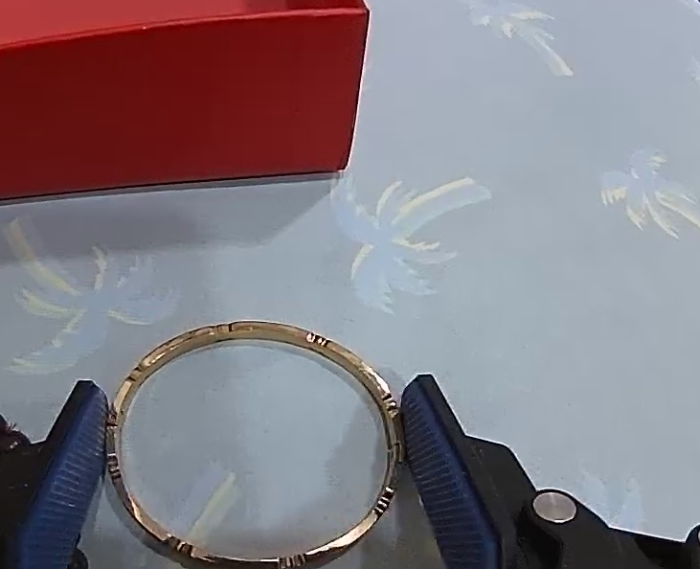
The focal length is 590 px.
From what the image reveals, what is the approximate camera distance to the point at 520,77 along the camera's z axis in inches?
7.86

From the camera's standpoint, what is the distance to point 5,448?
10.7 centimetres

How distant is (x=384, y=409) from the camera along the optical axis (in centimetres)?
12.7

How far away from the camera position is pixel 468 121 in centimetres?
18.2

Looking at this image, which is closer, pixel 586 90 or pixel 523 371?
pixel 523 371

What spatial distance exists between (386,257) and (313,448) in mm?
52

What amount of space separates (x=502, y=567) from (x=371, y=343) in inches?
2.81

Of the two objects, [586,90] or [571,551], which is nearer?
[571,551]

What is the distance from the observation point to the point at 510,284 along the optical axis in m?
0.149

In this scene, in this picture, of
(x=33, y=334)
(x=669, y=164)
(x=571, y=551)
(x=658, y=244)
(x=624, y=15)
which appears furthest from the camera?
(x=624, y=15)

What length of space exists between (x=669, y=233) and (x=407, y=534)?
0.398 feet

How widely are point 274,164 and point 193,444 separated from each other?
75 mm

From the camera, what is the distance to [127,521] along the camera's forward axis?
0.350 feet

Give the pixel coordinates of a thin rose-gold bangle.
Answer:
(254,456)

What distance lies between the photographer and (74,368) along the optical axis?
0.122 metres

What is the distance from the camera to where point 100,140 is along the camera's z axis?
133 mm

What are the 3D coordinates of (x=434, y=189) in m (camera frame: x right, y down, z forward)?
(0.024, -0.026, 0.164)

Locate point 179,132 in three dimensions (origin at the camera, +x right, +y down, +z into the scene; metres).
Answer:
(-0.041, -0.037, 0.136)

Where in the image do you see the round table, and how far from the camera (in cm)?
[637, 274], 15.6 cm
